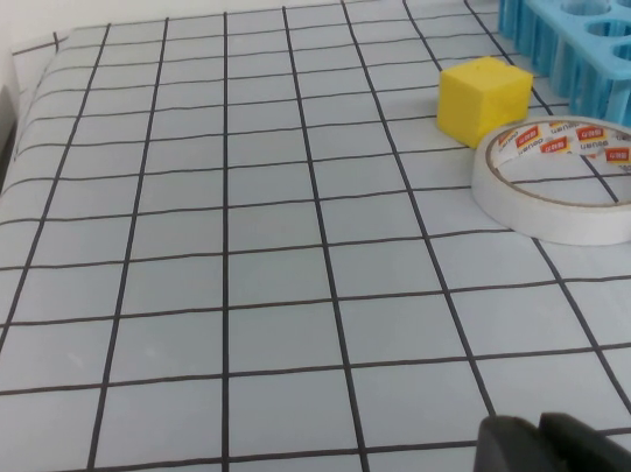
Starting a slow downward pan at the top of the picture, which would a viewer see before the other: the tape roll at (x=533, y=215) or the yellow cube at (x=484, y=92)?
the yellow cube
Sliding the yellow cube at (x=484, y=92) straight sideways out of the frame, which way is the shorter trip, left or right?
right
